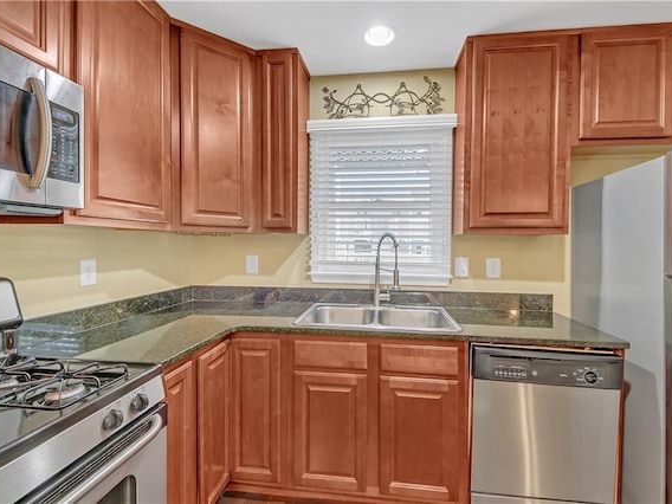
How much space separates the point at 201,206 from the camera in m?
1.94

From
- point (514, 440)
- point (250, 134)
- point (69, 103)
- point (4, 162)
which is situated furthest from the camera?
point (250, 134)

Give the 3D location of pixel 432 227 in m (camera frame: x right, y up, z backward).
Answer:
(0.61, 0.15, -2.28)

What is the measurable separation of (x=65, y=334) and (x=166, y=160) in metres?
0.89

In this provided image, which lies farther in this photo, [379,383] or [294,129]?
[294,129]

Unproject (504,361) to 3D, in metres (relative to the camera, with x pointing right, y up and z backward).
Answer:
(0.75, -0.48, -1.60)

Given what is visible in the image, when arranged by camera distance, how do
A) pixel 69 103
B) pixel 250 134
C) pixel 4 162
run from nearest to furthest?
pixel 4 162
pixel 69 103
pixel 250 134

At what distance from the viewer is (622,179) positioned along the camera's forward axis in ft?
5.33

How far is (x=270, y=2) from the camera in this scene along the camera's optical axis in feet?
5.54

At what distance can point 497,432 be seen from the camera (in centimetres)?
162

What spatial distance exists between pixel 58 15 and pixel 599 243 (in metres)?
2.42

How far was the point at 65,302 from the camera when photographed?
163 centimetres

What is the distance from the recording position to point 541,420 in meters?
1.58

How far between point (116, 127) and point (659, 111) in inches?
97.5

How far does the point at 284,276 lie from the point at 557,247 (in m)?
1.71

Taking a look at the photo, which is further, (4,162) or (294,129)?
(294,129)

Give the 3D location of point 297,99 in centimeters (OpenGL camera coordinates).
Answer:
(-22, 89, -215)

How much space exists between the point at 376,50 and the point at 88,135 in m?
1.51

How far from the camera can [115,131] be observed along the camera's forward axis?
148cm

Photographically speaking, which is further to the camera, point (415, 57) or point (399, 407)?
point (415, 57)

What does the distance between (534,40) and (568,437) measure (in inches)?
75.8

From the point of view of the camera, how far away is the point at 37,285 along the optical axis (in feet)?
4.92

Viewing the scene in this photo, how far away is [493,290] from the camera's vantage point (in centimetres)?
221
